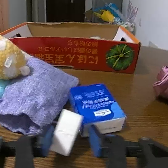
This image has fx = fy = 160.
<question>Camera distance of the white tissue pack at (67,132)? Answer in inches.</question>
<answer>5 inches.</answer>
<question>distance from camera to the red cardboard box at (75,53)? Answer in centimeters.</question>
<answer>32 centimeters.</answer>
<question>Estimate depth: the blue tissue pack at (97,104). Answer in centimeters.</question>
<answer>Roughly 19 centimeters from the viewpoint.</answer>
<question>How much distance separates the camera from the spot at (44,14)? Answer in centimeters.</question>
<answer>The depth is 429 centimeters.</answer>
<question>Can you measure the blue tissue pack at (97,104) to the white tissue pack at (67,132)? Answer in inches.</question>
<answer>roughly 3 inches</answer>
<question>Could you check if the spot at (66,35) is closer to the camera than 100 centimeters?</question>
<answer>yes</answer>
